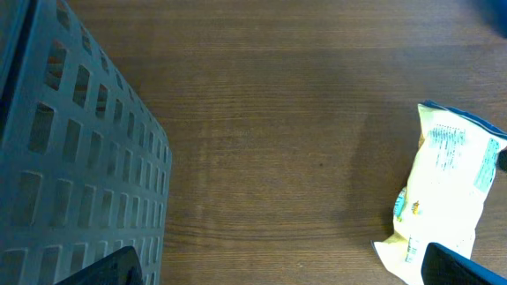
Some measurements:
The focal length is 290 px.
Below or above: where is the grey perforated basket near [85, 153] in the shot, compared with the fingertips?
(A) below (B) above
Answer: (B) above
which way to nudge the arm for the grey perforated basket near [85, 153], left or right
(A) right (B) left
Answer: (B) left
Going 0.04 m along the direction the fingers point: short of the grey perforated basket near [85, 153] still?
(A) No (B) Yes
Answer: (B) Yes
